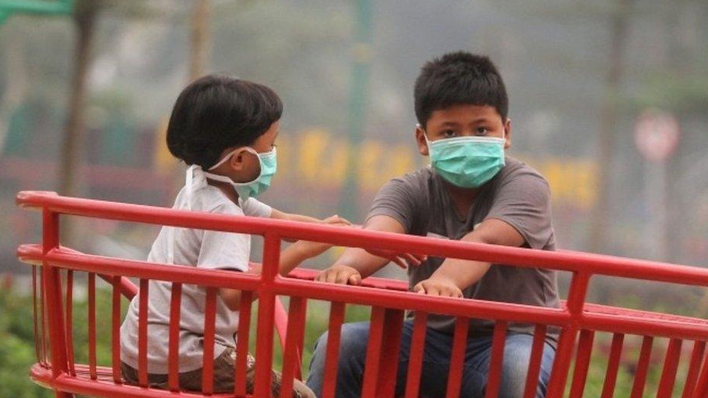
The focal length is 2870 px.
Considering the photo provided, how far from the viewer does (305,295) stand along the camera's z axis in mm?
4777

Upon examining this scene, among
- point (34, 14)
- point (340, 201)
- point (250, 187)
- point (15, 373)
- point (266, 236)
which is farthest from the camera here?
point (340, 201)

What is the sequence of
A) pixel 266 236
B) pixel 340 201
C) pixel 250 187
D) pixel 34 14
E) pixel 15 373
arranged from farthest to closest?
pixel 340 201
pixel 34 14
pixel 15 373
pixel 250 187
pixel 266 236

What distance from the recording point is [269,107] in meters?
5.73

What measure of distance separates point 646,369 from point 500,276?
1.33 m

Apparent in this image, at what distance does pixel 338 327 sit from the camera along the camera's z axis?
4895 mm

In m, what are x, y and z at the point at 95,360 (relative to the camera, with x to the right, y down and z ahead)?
(-0.48, 0.30, 5.31)

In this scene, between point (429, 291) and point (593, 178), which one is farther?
point (593, 178)

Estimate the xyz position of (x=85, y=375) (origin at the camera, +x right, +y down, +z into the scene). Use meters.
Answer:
(-0.52, 0.34, 5.54)

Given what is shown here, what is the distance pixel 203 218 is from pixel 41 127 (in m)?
40.7

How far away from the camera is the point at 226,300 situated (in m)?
5.08

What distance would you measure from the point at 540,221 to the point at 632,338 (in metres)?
15.6

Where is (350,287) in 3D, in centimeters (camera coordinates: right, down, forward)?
(-1, 15, 476)

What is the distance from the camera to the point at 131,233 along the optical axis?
145ft

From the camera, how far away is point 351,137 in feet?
138

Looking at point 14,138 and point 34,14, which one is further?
point 14,138

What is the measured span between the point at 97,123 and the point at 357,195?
596 centimetres

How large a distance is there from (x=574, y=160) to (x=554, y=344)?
3996 cm

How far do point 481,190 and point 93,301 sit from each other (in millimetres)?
1455

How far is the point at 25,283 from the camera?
80.6 ft

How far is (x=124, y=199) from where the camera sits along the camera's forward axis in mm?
42999

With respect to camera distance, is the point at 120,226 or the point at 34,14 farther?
the point at 120,226

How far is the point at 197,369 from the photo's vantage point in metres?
5.43
